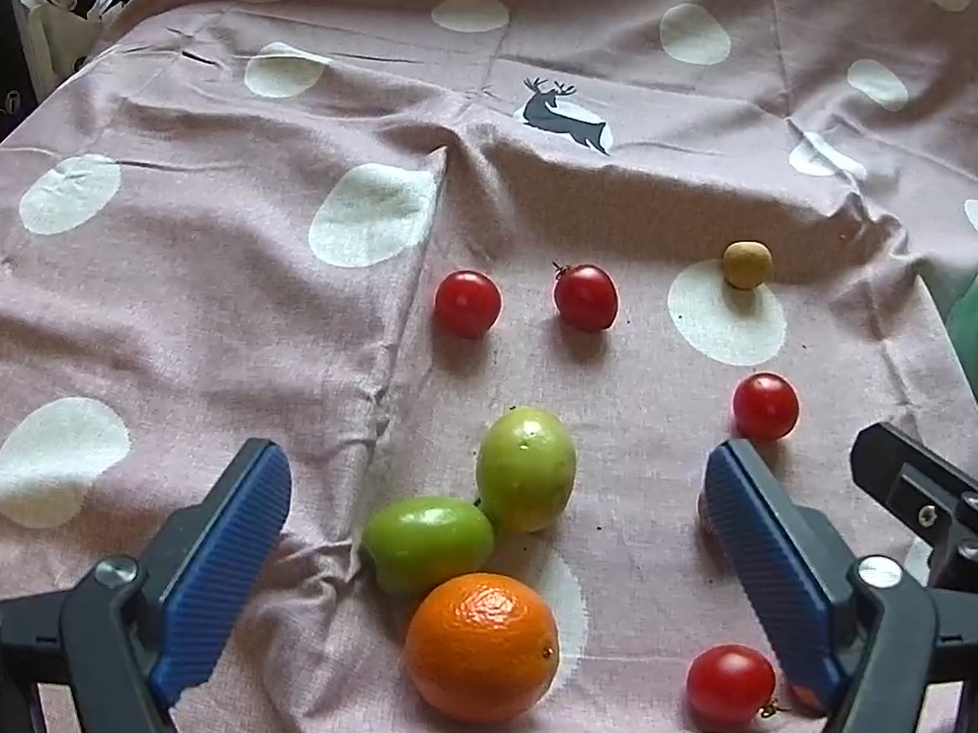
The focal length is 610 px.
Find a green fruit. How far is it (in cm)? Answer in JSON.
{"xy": [528, 449], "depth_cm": 19.3}
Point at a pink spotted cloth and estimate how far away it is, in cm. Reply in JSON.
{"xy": [208, 249], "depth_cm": 26.9}
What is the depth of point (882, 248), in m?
0.311
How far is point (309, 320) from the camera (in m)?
0.236
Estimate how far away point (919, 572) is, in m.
0.189
